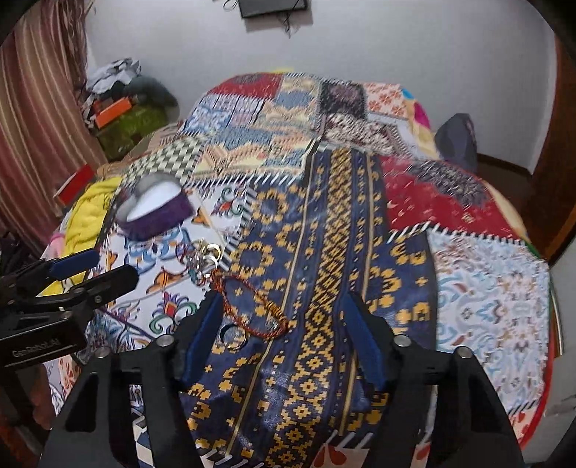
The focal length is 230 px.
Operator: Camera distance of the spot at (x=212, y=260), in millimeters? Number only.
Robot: 212
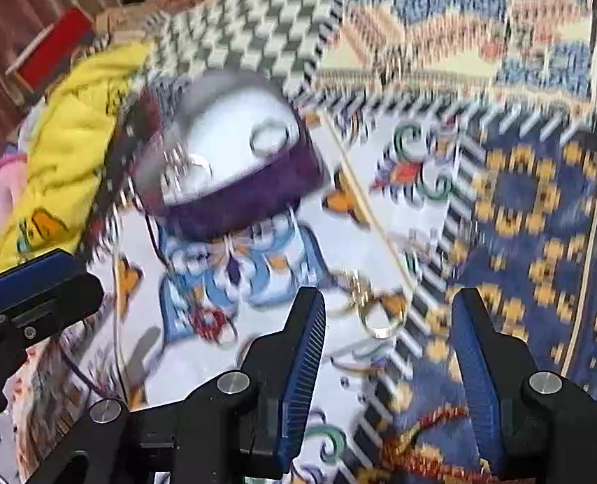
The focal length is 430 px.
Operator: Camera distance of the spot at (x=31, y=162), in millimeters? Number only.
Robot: 512
